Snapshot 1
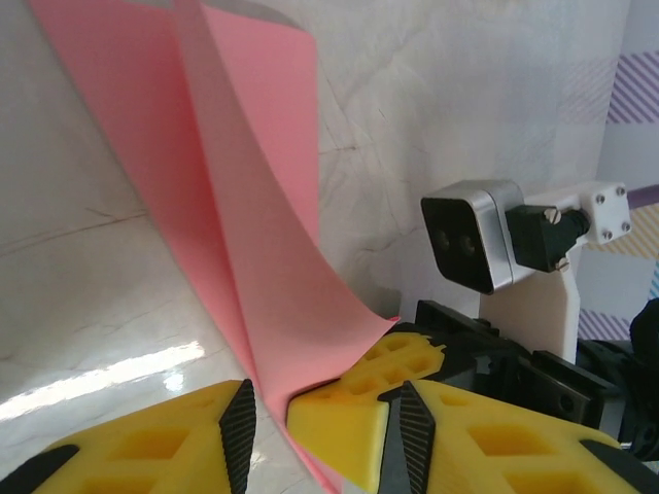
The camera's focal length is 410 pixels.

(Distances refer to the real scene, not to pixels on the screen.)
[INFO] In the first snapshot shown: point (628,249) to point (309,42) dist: 58.9cm
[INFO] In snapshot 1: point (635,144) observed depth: 52.8cm
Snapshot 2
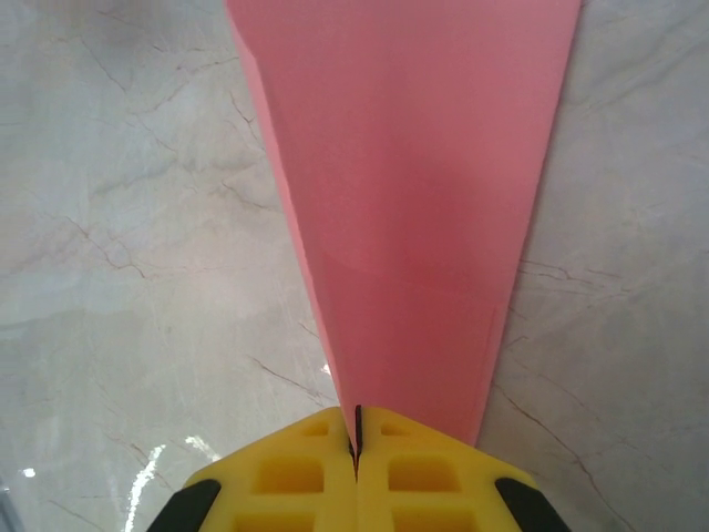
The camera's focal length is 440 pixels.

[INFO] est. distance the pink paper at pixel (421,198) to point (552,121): 3.2cm
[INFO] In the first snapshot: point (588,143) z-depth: 45.3cm
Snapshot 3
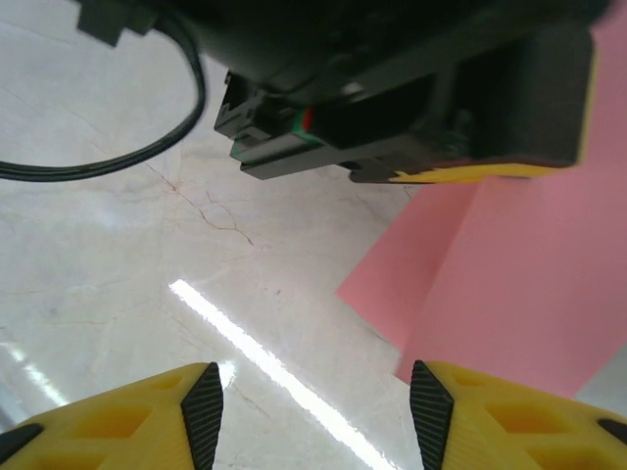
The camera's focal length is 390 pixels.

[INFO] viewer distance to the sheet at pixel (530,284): 15.8cm
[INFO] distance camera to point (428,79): 7.2cm
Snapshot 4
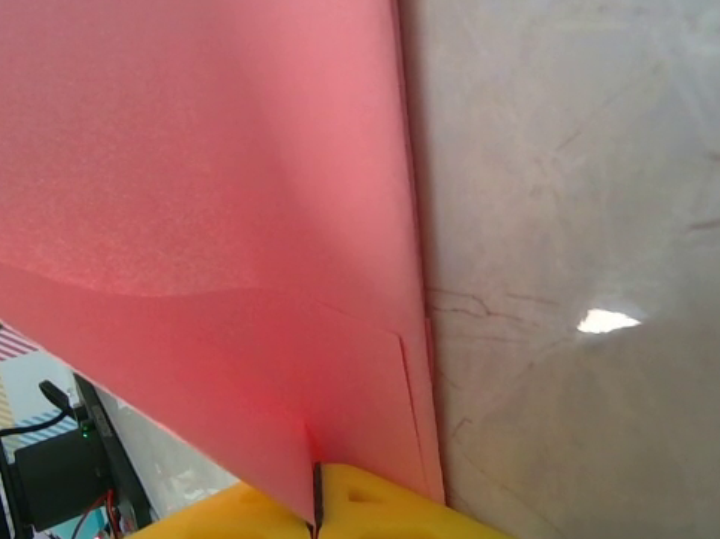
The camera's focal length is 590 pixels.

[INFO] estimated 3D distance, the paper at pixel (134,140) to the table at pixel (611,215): 5.2cm
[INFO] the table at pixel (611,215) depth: 4.9cm
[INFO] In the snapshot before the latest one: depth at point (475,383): 7.5cm
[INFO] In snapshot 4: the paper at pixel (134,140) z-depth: 6.8cm
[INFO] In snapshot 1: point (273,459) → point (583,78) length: 43.6cm
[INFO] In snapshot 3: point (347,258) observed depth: 17.6cm
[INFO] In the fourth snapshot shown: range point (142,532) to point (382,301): 4.0cm
